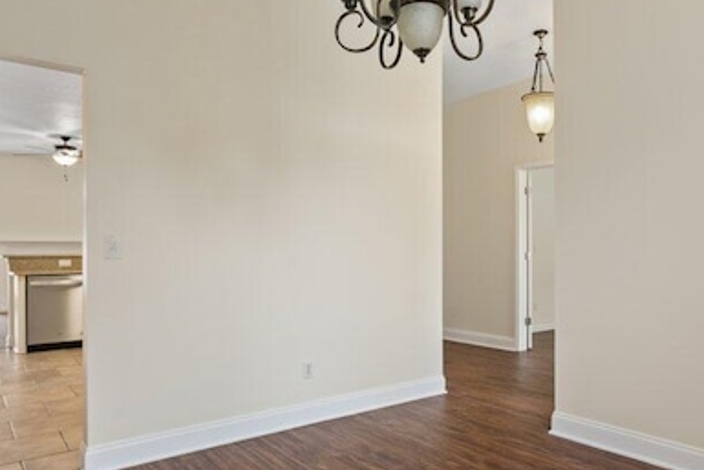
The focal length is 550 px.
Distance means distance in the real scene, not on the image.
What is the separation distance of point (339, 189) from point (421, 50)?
200 cm

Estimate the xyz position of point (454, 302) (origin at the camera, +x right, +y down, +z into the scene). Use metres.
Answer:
(1.35, 0.88, 7.04)

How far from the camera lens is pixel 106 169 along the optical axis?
10.4 ft

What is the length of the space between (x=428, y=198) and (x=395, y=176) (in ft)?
1.20

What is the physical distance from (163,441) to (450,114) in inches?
208

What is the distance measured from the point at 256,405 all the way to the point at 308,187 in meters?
1.47

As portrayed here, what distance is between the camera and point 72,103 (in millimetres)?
6986

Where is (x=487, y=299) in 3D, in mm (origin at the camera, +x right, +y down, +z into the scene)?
(1665, 782, 6572)

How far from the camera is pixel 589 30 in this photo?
128 inches

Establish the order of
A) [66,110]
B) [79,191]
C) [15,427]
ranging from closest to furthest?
1. [15,427]
2. [66,110]
3. [79,191]

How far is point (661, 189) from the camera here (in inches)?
113

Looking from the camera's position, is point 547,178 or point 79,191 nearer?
point 547,178

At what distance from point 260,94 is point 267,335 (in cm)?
156

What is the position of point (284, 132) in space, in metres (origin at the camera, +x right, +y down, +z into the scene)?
(-0.43, -0.67, 3.79)

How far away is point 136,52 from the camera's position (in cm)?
328

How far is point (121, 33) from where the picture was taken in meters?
3.24

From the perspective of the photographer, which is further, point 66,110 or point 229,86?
point 66,110

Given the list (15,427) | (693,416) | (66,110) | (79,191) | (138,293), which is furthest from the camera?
(79,191)

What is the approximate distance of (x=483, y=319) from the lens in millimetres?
6622

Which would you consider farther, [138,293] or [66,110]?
[66,110]

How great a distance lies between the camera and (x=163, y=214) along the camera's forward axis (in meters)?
3.35

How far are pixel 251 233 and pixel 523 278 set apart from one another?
3671 millimetres

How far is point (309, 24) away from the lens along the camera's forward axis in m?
3.91
